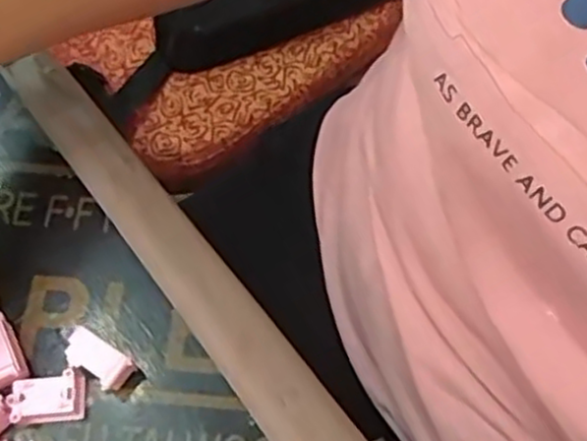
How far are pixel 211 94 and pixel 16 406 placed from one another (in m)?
0.429

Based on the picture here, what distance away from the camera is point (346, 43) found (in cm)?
70.9

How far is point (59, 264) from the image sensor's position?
33.0 centimetres

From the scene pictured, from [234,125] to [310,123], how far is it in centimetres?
8.3

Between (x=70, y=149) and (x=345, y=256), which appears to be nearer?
(x=70, y=149)

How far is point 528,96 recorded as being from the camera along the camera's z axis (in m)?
0.201

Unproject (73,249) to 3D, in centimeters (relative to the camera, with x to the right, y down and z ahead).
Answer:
(-9.9, 1.3, 33.4)

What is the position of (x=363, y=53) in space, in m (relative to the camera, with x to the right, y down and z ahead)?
(0.068, -0.162, 0.716)

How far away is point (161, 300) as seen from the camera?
0.319 meters

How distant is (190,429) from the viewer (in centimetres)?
30.2

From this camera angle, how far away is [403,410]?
1.240ft

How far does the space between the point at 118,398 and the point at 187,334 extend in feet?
0.125

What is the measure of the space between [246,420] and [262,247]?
25.7 centimetres

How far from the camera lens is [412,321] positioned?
1.144 feet

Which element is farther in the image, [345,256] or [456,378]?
[345,256]

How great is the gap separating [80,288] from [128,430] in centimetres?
6.5

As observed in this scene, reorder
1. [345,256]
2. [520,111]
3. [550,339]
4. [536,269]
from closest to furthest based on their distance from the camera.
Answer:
[520,111]
[536,269]
[550,339]
[345,256]

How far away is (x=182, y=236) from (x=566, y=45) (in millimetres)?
185

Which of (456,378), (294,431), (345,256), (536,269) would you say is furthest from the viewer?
(345,256)

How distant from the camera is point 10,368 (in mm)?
296

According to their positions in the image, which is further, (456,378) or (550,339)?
(456,378)

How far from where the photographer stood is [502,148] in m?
0.215

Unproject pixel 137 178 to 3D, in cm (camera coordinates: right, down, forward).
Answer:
(-7.1, -1.9, 33.9)
